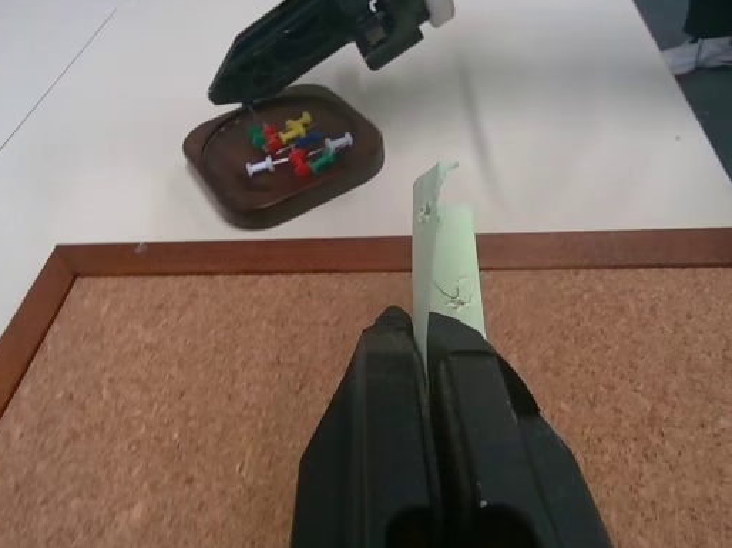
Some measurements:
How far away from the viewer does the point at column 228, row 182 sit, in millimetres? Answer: Around 272 millimetres.
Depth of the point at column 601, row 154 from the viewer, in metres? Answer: Around 0.266 metres.
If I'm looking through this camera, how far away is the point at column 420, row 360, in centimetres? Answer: Around 8.1 centimetres.
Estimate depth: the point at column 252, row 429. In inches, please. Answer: Around 7.2 inches.
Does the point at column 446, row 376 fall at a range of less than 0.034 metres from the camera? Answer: No.
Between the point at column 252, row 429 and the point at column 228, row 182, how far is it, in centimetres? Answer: Around 13.4 centimetres.
